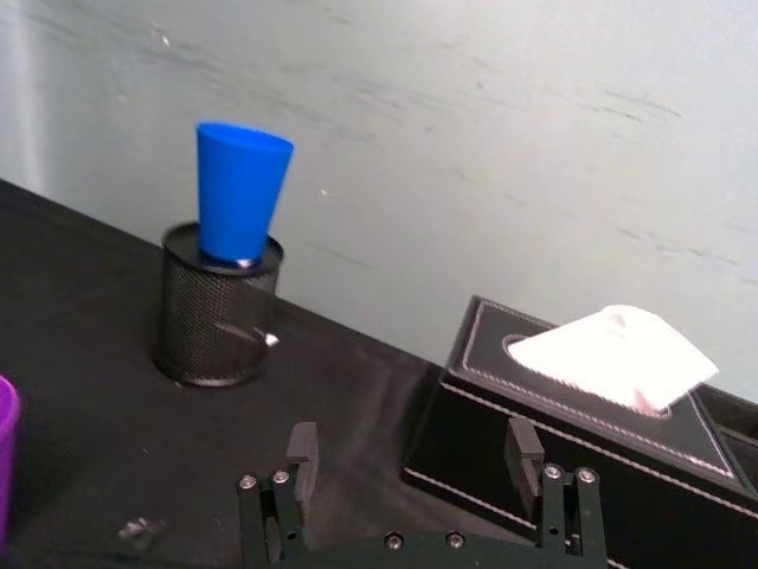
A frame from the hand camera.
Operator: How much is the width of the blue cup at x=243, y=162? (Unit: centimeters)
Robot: A gripper closing on the blue cup at x=243, y=162 needs an opening of about 5.0 centimeters.
